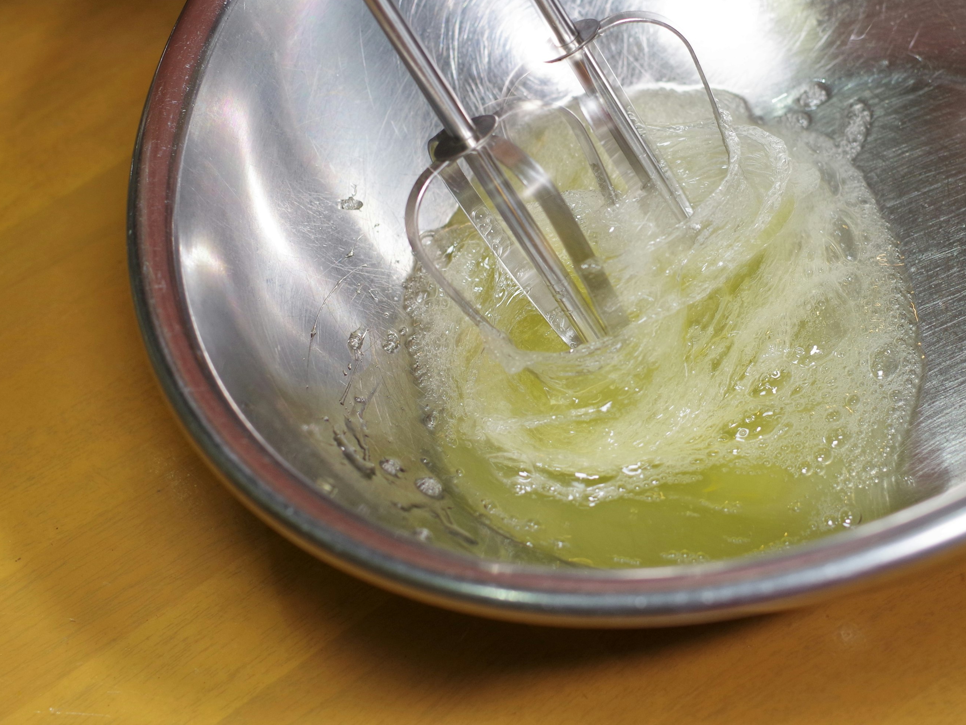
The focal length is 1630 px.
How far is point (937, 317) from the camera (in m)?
0.438
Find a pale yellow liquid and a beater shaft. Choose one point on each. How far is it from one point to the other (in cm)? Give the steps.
Pale yellow liquid: at (694, 360), depth ≈ 43.9 cm
Beater shaft: at (476, 146), depth ≈ 38.6 cm
Difference across the image ≈ 7.6 cm
Depth difference = 43.9 - 38.6 = 5.3 cm
Distance = √(difference across the image² + depth difference²) = √(7.6² + 5.3²) = 9.3 cm
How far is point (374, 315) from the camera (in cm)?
44.8
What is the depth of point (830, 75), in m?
0.507
